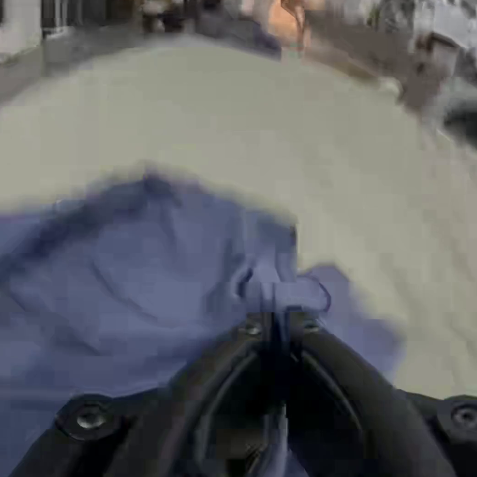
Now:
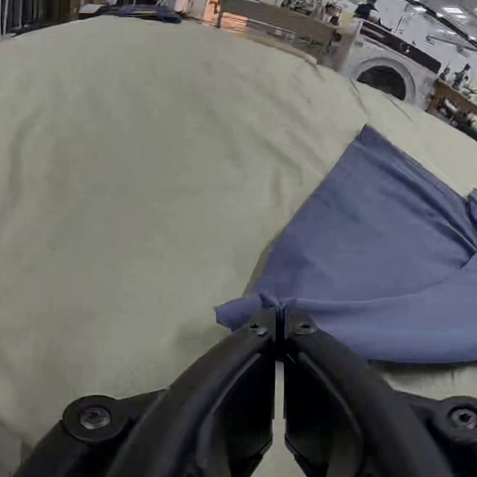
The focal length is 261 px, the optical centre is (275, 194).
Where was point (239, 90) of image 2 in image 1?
[392, 209]
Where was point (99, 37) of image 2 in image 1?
[198, 89]
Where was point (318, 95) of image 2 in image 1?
[448, 192]
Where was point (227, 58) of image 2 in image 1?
[355, 135]
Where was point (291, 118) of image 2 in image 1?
[443, 253]
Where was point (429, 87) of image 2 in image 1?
out of view
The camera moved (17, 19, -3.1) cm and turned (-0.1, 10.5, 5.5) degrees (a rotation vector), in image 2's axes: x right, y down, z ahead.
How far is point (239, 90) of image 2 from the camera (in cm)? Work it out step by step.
Match in image 1: (392, 209)
Lens distortion: too large to triangulate
Estimated depth ≈ 42.9 cm
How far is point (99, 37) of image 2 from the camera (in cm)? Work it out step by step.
Match in image 1: (198, 89)
Lens distortion: too large to triangulate
Estimated depth ≈ 45.6 cm
